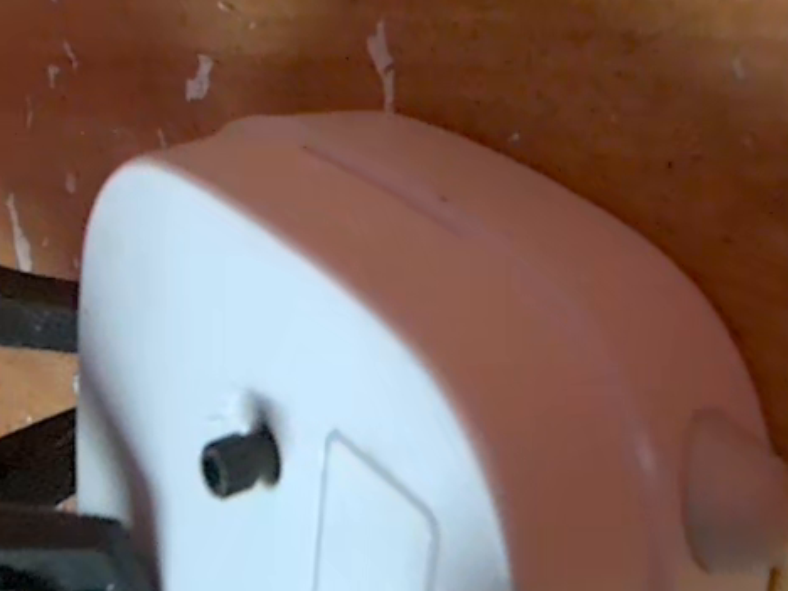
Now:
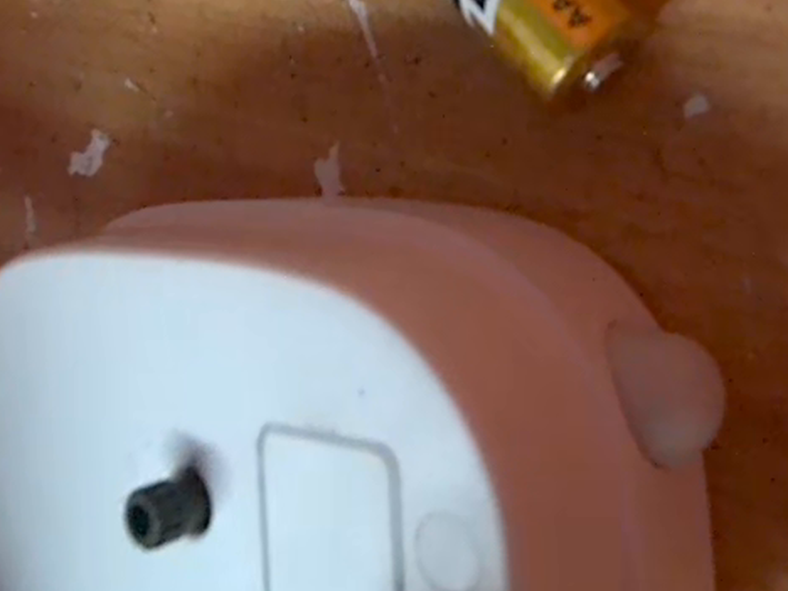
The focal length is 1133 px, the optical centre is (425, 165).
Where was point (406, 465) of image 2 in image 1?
moved
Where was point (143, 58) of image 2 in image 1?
out of view
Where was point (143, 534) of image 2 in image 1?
moved
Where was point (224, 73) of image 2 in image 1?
out of view
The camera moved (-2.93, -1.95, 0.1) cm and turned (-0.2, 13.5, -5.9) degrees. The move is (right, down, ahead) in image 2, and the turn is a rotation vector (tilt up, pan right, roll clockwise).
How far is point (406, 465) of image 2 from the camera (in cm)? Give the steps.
In image 1: it moved, so can't triangulate
Estimated depth ≈ 9.7 cm
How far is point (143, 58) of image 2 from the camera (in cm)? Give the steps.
In image 1: out of view, so can't triangulate
Estimated depth ≈ 17.6 cm
